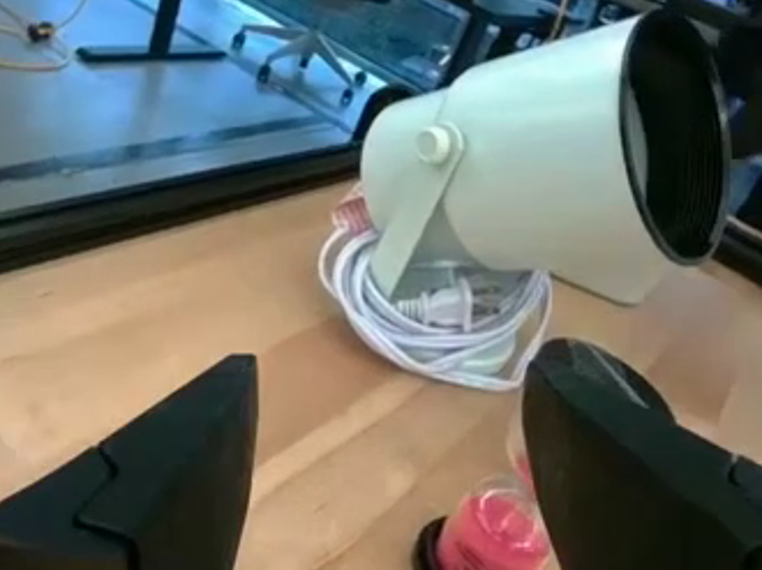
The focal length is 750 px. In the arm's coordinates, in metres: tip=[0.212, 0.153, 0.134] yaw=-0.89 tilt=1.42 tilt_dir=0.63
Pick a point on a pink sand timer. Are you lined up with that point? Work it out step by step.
Pink sand timer: at (481, 548)
Going straight down, the gripper lands: below the image
Offset right in the image ≈ 0.093 m
Offset up in the image ≈ 0.092 m
Image right, in the arm's axes = (cos(yaw), sin(yaw)) = (cos(-0.89), sin(-0.89)) = (0.629, -0.777)
Image up, in the arm's axes = (-sin(yaw), cos(yaw)) = (0.777, 0.629)
Move = offset right × image right + offset up × image up = 0.093 × (0.629, -0.777) + 0.092 × (0.777, 0.629) = (0.130, -0.014) m
New position = tip + move = (0.212, 0.153) + (0.130, -0.014) = (0.342, 0.139) m
Length of the move = √(0.130² + (-0.014)²) = 0.131 m
Lined up (within 0.02 m)? 0.131 ≥ 0.02, so no
